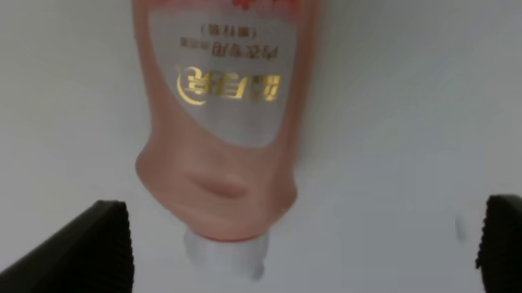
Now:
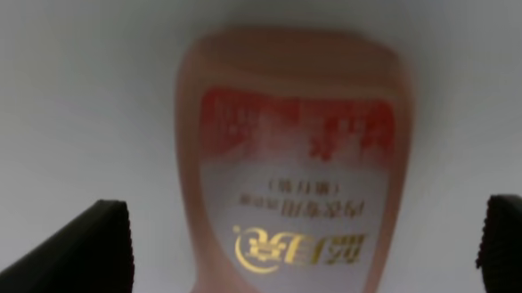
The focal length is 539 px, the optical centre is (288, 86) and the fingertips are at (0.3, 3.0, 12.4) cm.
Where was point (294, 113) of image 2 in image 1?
out of view
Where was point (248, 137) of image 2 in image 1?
out of view
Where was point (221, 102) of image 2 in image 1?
out of view
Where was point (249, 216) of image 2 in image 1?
[187, 56]
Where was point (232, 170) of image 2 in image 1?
[172, 16]
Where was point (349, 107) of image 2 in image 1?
out of view
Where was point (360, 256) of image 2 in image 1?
[277, 96]
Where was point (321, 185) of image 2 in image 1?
[242, 30]
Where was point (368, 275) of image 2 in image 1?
[284, 114]
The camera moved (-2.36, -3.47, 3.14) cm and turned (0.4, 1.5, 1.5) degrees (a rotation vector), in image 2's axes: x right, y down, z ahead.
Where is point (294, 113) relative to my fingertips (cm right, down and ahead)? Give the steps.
Match in image 1: out of view, so can't triangulate
Depth by eye: about 10.9 cm
Right of the camera = (x - centre x) * depth / focal length = (294 - 288) * 10.9 / 539 = 0.1 cm
Down from the camera = (y - centre y) * depth / focal length = (113 - 86) * 10.9 / 539 = 0.5 cm
From the fingertips = (right, down, depth) - fingertips = (0.1, 0.5, 10.9) - (0.3, 3.0, 12.4) = (-0.2, -2.5, -1.5) cm
Between the fingers? no
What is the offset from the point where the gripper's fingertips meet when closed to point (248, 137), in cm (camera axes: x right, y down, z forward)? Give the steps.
Match in image 1: out of view, so can't triangulate
Depth by eye: about 11.2 cm
Right of the camera = (x - centre x) * depth / focal length = (248 - 288) * 11.2 / 539 = -0.8 cm
Down from the camera = (y - centre y) * depth / focal length = (137 - 86) * 11.2 / 539 = 1.1 cm
From the fingertips = (right, down, depth) - fingertips = (-0.8, 1.1, 11.2) - (0.3, 3.0, 12.4) = (-1.1, -1.9, -1.2) cm
Between the fingers? no
